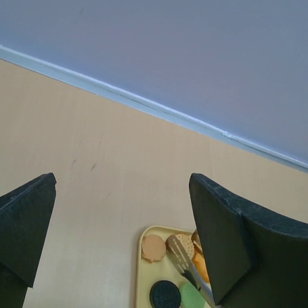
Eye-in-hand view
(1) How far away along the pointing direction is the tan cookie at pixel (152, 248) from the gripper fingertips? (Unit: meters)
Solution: 0.060 meters along the approach axis.
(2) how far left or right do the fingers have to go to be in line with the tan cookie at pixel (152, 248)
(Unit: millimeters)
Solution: About 38 millimeters right.
